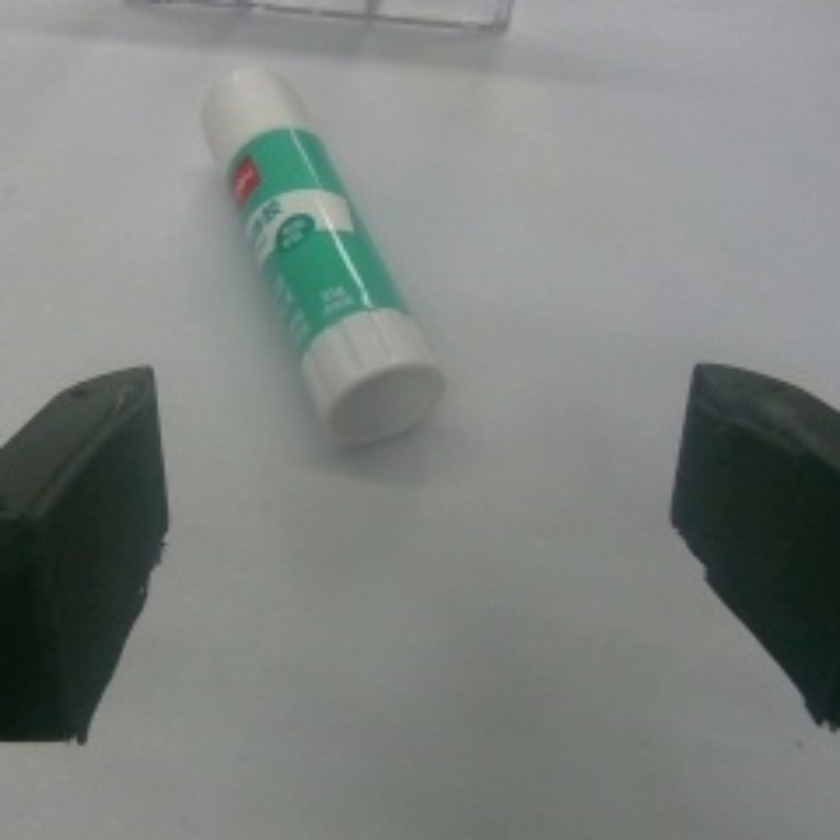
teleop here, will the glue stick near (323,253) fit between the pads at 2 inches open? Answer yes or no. Yes.
